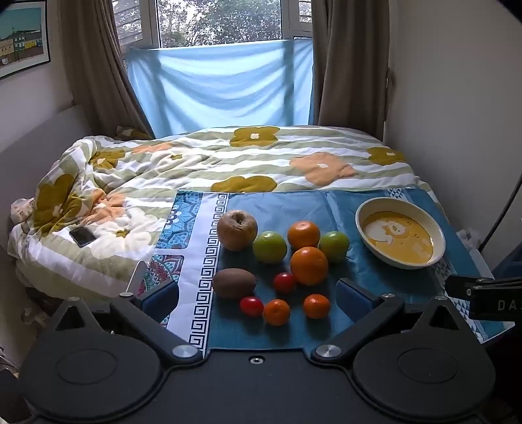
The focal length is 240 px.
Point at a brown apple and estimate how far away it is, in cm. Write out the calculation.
Pixel: (237, 230)
Edge pixels: (237, 210), (237, 251)
Size in the image = 251 - 210 = 41 px
Physical size ≈ 7.2 cm
Depth = focal length · physical size / size in the image = 240 · 7.2 / 41 = 42.1 cm
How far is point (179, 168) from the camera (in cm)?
110.4
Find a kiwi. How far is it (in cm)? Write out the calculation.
Pixel: (234, 283)
Edge pixels: (213, 281), (255, 287)
Size in the image = √((255 - 213)² + (287 - 281)²) = 42 px
Physical size ≈ 6.5 cm
Depth = focal length · physical size / size in the image = 240 · 6.5 / 42 = 37.1 cm
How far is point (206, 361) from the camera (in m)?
0.059
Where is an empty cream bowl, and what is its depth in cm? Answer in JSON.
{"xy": [400, 232], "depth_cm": 44.8}
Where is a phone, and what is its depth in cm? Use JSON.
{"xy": [82, 236], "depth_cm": 76.9}
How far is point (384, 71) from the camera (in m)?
1.204
